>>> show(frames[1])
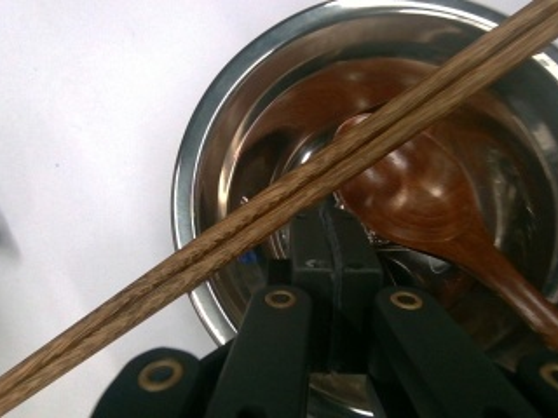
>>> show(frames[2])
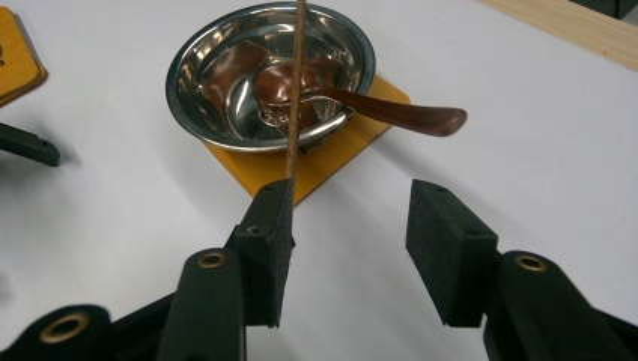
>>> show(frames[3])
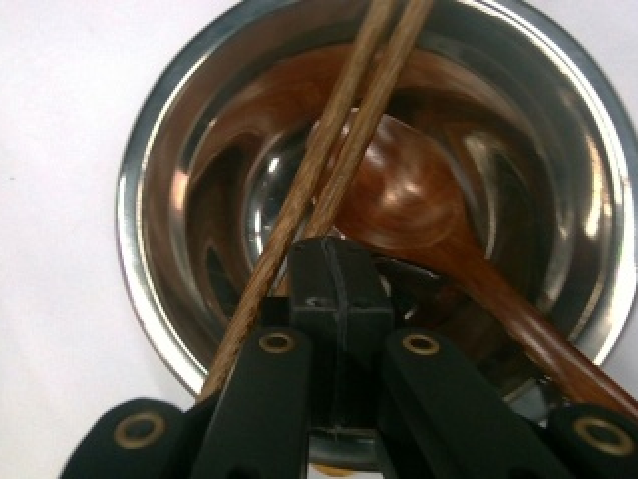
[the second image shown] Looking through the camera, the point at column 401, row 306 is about 18 centimetres away.
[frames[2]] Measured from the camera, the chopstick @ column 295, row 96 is 19 centimetres away.
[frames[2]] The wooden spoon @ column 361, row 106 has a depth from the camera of 18 centimetres.
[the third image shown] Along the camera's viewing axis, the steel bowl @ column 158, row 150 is 12 centimetres out.
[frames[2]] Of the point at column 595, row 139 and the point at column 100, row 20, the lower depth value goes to the point at column 595, row 139.
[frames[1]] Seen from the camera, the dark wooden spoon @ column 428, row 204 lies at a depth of 14 centimetres.
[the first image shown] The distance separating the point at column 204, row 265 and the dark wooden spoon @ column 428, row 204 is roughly 8 centimetres.
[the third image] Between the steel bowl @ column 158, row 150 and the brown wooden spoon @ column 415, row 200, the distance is 8 centimetres.
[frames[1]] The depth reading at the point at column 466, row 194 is 13 centimetres.
